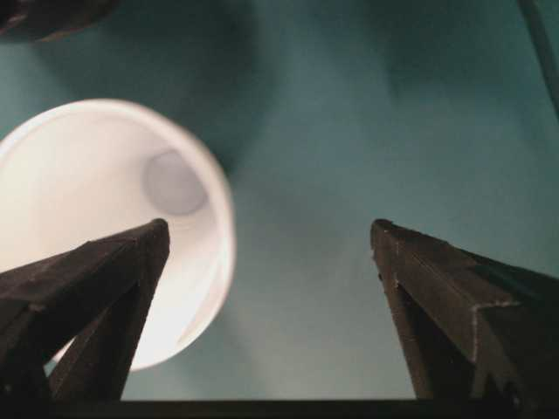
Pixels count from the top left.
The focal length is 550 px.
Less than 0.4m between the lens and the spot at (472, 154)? yes
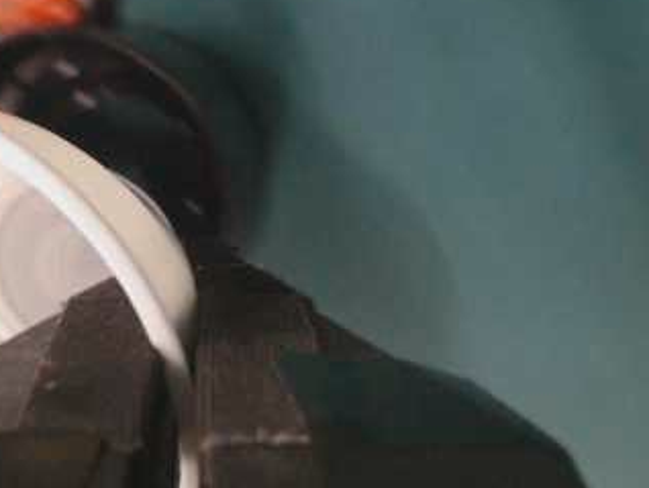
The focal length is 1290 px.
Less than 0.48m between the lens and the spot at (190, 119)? yes
